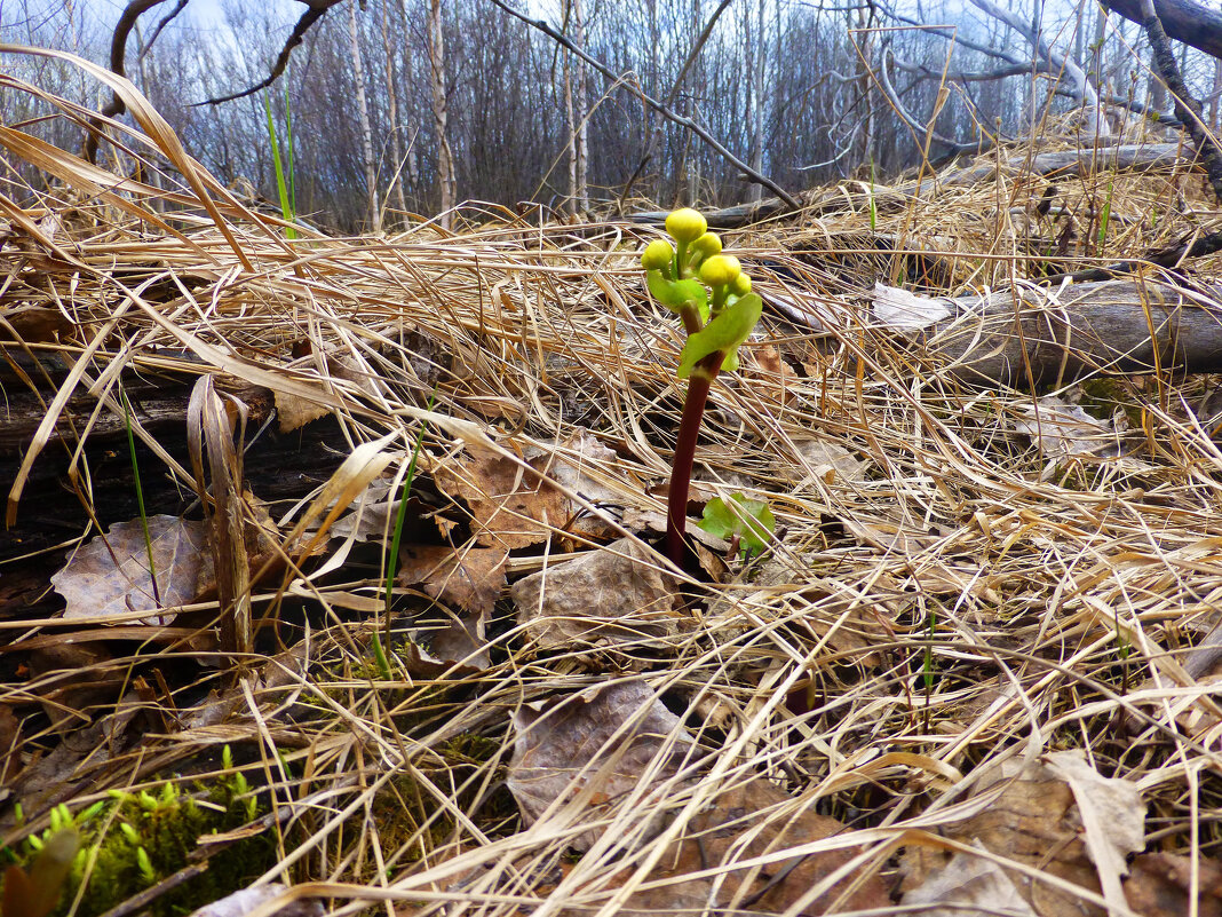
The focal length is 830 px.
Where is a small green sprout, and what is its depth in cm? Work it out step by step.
Position in the image: (706, 329)
Edge pixels: (682, 567), (701, 216)
Span in the image = √((701 - 682)² + (567 - 216)²) = 352 px
Real span ≈ 10.8 cm
Depth = focal length · real span / span in the image = 830 · 10.8 / 352 = 25.5 cm
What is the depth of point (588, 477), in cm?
32.7
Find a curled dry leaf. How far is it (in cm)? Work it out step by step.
Position in the image: (534, 495)
Edge pixels: (444, 491), (625, 495)
Span in the image = √((625 - 444)² + (495 - 491)²) = 181 px
Real span ≈ 6.8 cm
Depth = focal length · real span / span in the image = 830 · 6.8 / 181 = 31.2 cm
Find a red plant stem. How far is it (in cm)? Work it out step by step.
Position in the image: (688, 456)
Edge pixels: (671, 561), (711, 354)
Span in the image = √((711 - 671)² + (561 - 354)²) = 211 px
Real span ≈ 7.0 cm
Depth = focal length · real span / span in the image = 830 · 7.0 / 211 = 27.5 cm
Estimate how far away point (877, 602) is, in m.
0.26
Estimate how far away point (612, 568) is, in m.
0.28
